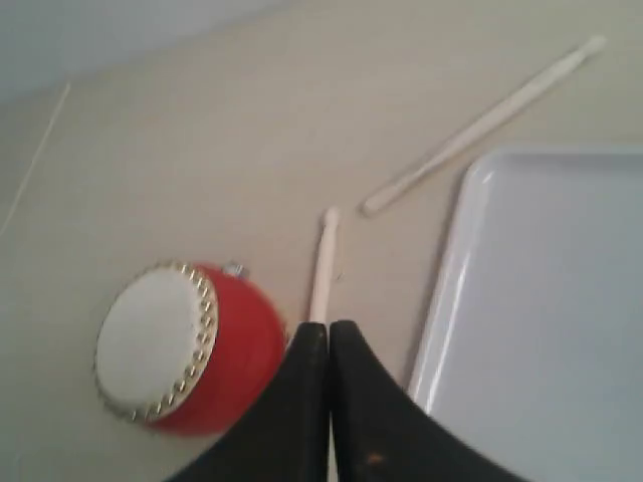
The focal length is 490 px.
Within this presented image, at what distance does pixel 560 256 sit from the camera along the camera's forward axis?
13.03 inches

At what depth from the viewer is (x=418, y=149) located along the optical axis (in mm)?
438

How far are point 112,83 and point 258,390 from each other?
0.65 metres

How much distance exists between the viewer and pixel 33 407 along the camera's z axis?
1.909ft

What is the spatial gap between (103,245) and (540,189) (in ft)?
1.72

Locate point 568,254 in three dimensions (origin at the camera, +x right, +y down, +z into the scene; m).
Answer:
(0.163, 0.021, 0.329)

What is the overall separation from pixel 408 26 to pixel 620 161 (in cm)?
26.5

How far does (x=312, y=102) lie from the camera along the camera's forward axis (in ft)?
1.78

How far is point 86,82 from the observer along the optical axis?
881 millimetres

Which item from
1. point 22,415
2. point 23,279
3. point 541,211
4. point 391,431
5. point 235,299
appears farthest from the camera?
point 23,279

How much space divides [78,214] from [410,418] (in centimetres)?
72.8

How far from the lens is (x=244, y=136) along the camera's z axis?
58.3cm

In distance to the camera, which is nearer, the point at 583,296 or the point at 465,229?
the point at 583,296

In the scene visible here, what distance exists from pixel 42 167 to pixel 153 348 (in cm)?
62.0

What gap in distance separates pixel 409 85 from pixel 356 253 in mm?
176

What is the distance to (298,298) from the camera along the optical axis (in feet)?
1.44

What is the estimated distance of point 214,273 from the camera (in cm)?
41.2

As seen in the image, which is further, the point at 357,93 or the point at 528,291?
the point at 357,93

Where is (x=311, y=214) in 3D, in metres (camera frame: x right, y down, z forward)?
(-0.008, -0.008, 0.472)

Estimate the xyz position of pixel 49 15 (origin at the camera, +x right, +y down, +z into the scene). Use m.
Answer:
(-0.383, -0.294, 0.709)

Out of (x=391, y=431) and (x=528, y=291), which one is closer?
(x=391, y=431)

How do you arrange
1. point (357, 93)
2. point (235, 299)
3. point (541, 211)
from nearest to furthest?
point (541, 211) < point (235, 299) < point (357, 93)

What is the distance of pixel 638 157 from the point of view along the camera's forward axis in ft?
1.10
